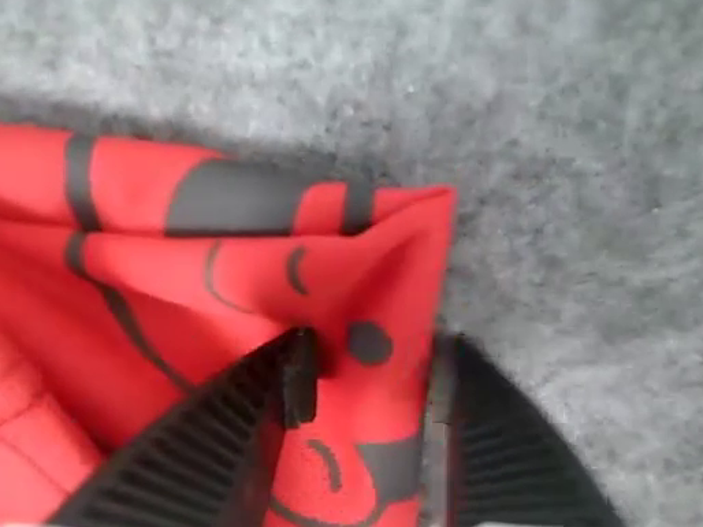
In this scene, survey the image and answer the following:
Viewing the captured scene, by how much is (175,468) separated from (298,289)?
0.037 metres

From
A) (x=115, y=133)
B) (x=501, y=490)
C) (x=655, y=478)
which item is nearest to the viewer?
(x=501, y=490)

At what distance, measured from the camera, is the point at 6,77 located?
0.343 feet

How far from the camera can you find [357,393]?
120mm

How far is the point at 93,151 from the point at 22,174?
12mm

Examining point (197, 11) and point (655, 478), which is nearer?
point (197, 11)

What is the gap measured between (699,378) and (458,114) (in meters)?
0.073

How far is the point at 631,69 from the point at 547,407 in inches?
2.66

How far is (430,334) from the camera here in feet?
0.376

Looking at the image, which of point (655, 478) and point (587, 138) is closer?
point (587, 138)

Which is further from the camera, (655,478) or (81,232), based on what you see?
(655,478)

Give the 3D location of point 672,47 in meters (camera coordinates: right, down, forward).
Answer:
(0.052, -0.035, 0.099)

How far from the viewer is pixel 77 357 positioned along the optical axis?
0.117 metres

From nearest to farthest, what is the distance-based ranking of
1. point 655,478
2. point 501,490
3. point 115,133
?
point 501,490 → point 115,133 → point 655,478

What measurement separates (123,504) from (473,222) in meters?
0.072

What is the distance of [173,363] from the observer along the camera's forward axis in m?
0.123

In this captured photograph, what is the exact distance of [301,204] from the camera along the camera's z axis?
10.8 centimetres

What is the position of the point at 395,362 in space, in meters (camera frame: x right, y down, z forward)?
(0.008, 0.018, 0.115)

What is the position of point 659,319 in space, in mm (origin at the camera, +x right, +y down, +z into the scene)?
(59, 11, 119)

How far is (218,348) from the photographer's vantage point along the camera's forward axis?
0.403 feet

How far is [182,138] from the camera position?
10.8 cm

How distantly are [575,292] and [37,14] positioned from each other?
10.5 cm

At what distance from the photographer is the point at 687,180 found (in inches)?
4.23
